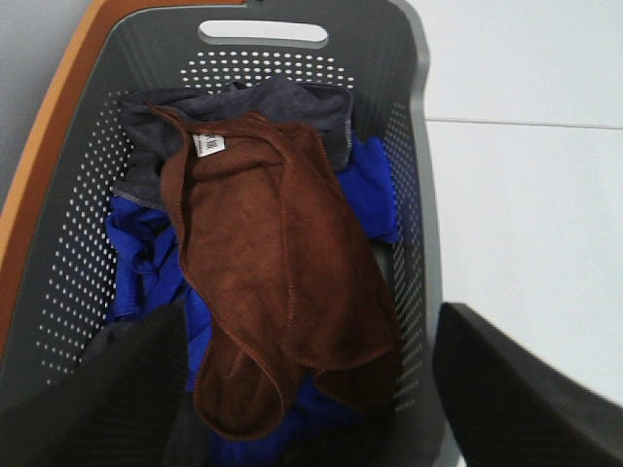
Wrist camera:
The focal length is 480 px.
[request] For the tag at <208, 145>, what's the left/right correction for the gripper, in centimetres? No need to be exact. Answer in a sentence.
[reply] The lateral offset of the tag at <208, 145> from the gripper fingertips is 8 cm to the left.
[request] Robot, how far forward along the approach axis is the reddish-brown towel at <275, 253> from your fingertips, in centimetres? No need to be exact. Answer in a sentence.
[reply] Moving straight along its axis, the tool tip reaches the level of the reddish-brown towel at <275, 253> after 22 cm.
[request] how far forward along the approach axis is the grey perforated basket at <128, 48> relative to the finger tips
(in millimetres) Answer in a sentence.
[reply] Looking down the gripper's axis, the fingertips are behind the grey perforated basket at <128, 48> by 343 mm.
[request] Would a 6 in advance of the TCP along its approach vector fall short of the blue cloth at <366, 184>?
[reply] yes
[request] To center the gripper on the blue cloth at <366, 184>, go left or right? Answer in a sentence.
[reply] Compared with the jaws, the blue cloth at <366, 184> is off to the right.
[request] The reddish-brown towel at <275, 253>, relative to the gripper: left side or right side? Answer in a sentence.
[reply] To line up with the reddish-brown towel at <275, 253>, the gripper must shift left.
